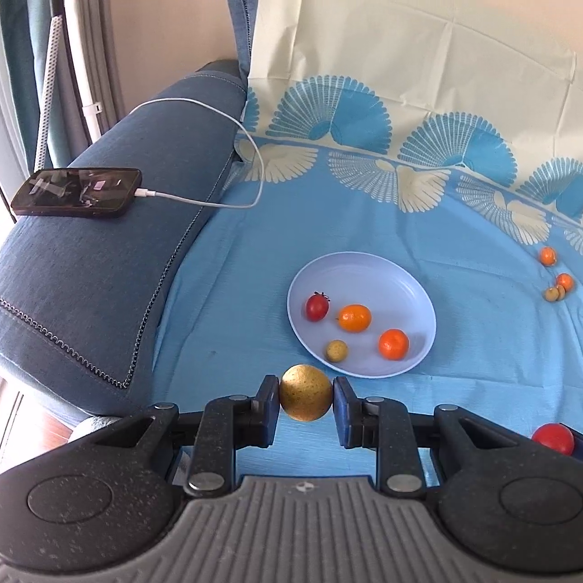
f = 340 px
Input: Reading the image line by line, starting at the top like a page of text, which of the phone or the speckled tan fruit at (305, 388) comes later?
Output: the speckled tan fruit
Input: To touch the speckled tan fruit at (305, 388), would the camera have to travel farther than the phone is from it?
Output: no
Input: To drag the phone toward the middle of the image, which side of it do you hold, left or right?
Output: right
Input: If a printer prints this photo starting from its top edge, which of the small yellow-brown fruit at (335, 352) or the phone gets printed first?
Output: the phone
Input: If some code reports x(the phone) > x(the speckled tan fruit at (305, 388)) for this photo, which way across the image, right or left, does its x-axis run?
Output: left
